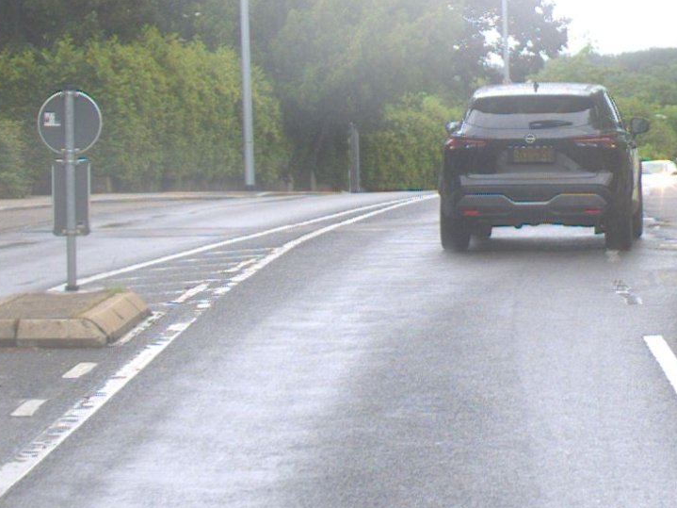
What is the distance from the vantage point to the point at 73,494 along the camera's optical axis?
40.1ft

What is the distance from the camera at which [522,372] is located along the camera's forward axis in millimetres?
17081

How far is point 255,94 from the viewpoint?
7420 centimetres

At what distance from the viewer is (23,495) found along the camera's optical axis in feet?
40.3

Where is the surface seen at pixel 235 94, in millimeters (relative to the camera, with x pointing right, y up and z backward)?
(-2289, 3521, -71945)

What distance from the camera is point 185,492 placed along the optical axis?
12412mm

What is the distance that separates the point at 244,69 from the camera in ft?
243

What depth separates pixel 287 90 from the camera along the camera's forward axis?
78.6 metres

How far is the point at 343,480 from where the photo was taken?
12523mm

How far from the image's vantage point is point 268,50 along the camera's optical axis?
3140 inches
